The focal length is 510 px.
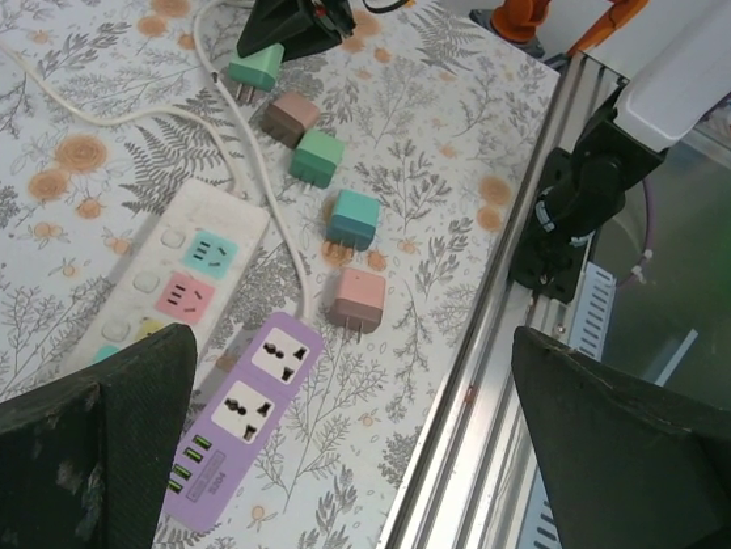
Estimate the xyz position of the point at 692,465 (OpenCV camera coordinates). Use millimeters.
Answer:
(44, 26, 70)

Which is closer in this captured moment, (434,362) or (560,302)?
(434,362)

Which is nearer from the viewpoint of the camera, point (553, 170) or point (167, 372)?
point (167, 372)

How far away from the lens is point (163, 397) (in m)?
0.12

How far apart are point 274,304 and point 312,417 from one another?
3.87 inches

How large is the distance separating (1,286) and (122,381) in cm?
35.0

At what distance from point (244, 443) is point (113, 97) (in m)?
0.34

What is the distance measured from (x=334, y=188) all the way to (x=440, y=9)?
1.134ft

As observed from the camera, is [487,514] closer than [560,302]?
Yes

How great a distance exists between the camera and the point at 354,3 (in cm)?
63.2

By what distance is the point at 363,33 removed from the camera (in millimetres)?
613

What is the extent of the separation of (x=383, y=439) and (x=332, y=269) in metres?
0.15

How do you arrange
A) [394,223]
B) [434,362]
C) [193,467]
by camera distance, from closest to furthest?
[193,467], [434,362], [394,223]

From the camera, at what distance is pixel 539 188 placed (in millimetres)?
580

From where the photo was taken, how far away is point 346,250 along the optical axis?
476 mm

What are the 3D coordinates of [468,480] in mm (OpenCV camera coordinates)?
(83, 167, 419)

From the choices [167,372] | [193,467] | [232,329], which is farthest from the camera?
[232,329]

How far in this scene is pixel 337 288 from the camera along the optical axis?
43.1 cm

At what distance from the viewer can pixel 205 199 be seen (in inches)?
16.49

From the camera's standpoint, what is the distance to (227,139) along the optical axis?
0.49 m

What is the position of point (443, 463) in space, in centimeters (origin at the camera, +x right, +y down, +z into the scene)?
(6.3, 15.3, 41.9)

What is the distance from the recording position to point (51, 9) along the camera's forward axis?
1.613 ft

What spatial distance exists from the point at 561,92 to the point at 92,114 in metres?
0.56
